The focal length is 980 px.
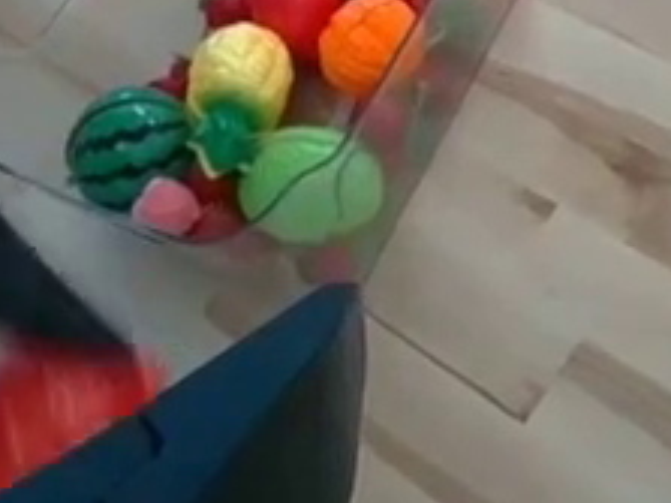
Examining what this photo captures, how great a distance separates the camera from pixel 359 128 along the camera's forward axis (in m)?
0.41

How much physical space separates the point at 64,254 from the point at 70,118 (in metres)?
0.08

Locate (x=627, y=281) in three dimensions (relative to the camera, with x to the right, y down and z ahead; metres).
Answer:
(0.123, 0.013, 0.405)

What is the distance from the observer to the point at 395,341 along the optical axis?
0.43 m

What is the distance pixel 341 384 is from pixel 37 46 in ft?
1.74

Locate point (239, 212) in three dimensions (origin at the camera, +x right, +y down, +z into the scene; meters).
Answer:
(-0.041, -0.018, 0.457)

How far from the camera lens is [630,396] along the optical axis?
38.6cm

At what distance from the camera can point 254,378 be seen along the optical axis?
8.4 centimetres

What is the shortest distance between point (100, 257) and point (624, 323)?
0.839 ft

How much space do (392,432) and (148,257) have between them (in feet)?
0.51

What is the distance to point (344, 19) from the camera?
449mm

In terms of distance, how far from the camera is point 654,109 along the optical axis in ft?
1.41

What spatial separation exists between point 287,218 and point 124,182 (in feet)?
0.24

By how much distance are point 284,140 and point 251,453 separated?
37.1 centimetres

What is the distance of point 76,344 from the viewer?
248 millimetres

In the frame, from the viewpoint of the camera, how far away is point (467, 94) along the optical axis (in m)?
0.47

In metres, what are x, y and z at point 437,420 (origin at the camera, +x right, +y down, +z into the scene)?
(0.043, 0.069, 0.412)

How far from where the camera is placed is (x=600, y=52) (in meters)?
0.45
